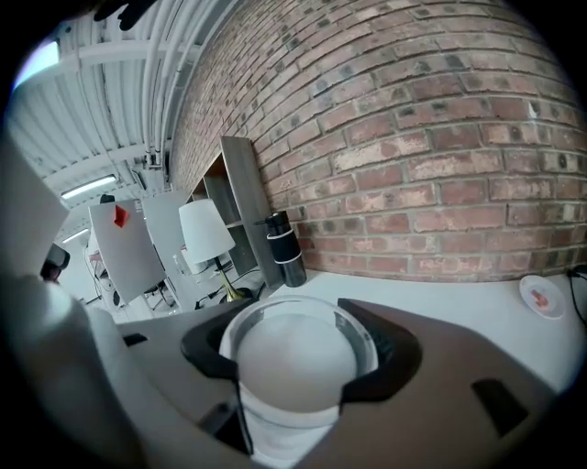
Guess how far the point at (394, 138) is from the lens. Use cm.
23.0 cm
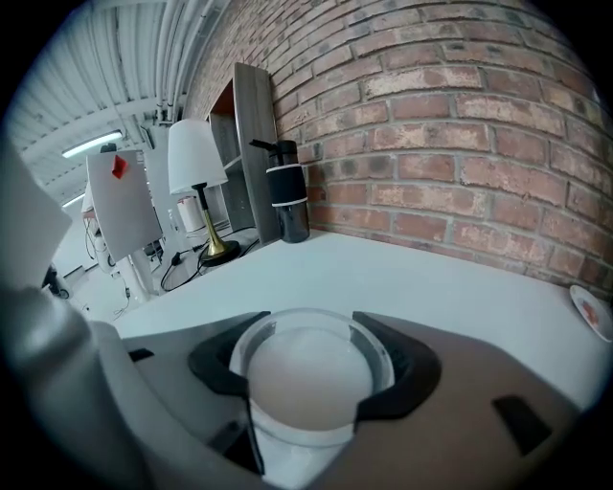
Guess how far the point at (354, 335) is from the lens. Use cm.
8.0 cm
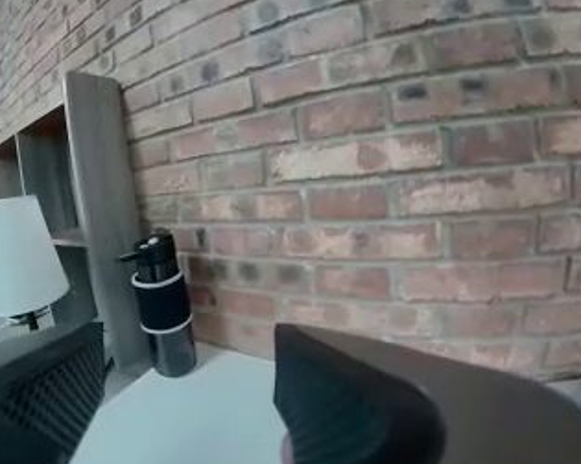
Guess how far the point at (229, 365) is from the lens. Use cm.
49.7 cm
